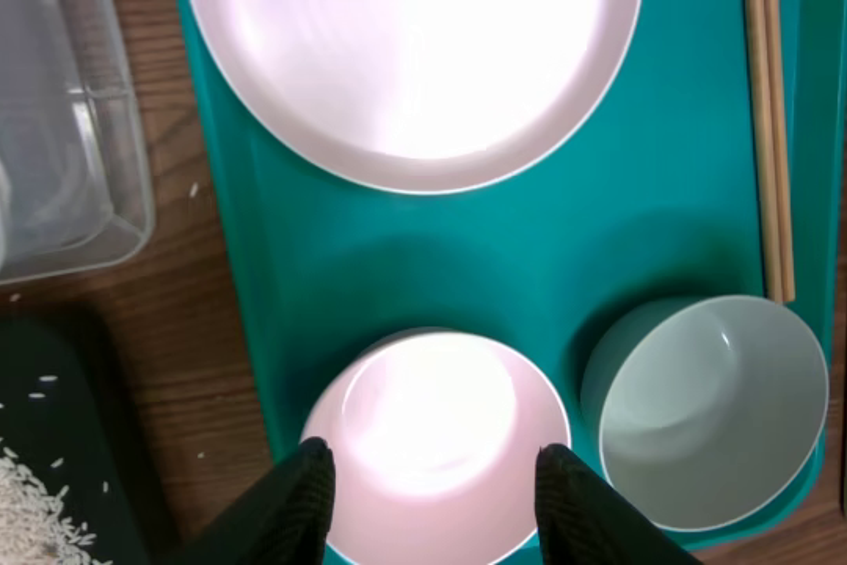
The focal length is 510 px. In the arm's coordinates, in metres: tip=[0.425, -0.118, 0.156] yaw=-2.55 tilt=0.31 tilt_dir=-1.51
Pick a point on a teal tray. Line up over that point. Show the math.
Teal tray: at (518, 261)
Where the gripper would land: (382, 291)
Offset right in the picture ~ 0.068 m
Offset up in the picture ~ 0.015 m
Picture right, in the arm's axes = (cos(yaw), sin(yaw)) = (cos(-2.55), sin(-2.55)) = (-0.830, -0.558)
Picture up, in the arm's axes = (-sin(yaw), cos(yaw)) = (0.558, -0.830)
Move = offset right * picture right + offset up * picture up = 0.068 * (-0.830, -0.558) + 0.015 * (0.558, -0.830) = (-0.048, -0.050) m
Goal = tip + move = (0.425, -0.118) + (-0.048, -0.050) = (0.377, -0.168) m
Distance to move = sqrt((-0.048)**2 + (-0.050)**2) = 0.069 m
Lined up already (within 0.02 m)? 0.069 >= 0.02, so no
